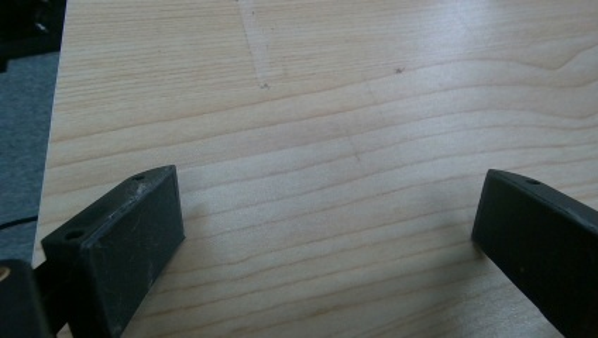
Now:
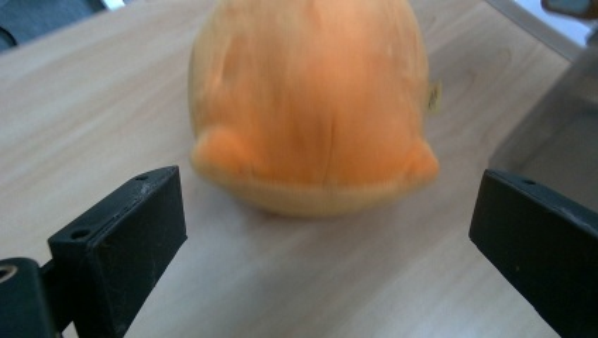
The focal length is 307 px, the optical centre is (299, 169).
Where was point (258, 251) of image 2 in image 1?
out of view
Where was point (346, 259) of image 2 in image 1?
out of view
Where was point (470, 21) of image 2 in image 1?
out of view
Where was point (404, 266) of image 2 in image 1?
out of view
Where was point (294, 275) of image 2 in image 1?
out of view
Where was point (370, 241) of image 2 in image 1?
out of view
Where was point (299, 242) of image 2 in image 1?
out of view
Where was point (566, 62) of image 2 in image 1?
out of view
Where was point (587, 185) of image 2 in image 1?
out of view
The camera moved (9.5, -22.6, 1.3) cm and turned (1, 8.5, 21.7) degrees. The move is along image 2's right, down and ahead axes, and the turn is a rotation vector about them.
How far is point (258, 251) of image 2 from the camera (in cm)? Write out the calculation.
Match in image 1: out of view, so can't triangulate
Depth by eye ≈ 18.0 cm
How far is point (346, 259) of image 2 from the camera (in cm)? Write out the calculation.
Match in image 1: out of view, so can't triangulate
Depth by eye ≈ 17.7 cm
